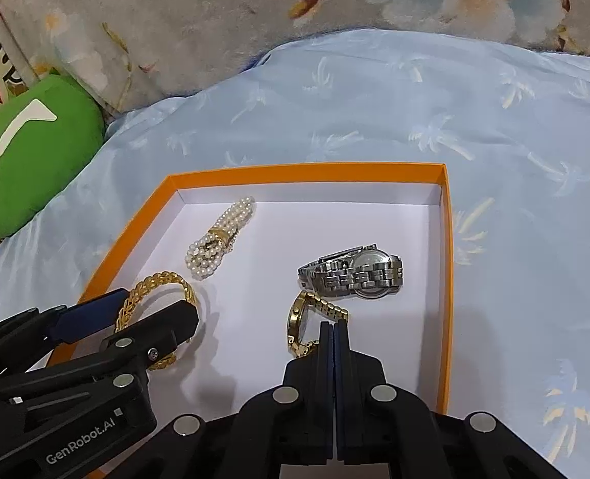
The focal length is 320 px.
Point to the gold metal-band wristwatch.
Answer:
(303, 325)

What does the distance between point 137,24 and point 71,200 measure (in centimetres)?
26.2

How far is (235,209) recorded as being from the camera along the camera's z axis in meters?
0.218

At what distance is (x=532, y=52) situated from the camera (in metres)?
0.218

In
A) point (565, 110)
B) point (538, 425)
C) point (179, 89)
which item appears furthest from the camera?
point (179, 89)

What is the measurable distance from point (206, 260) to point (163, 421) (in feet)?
0.336

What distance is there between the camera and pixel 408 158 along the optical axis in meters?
0.217

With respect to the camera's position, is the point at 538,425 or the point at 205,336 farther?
the point at 205,336

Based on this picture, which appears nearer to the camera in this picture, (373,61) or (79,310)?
(79,310)

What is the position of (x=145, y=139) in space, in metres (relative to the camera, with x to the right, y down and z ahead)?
(-0.195, -0.129, 0.361)

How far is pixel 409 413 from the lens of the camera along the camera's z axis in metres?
0.065

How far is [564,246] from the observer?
0.132 meters

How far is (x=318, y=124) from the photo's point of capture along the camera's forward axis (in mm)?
266

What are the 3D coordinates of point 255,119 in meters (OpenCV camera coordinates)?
(-0.043, -0.122, 0.305)

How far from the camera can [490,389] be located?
0.341ft

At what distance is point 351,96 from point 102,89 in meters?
0.456

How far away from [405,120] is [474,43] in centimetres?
13.8

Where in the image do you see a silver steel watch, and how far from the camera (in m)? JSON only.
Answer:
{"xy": [356, 271], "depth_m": 0.151}

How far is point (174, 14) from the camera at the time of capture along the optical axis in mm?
321
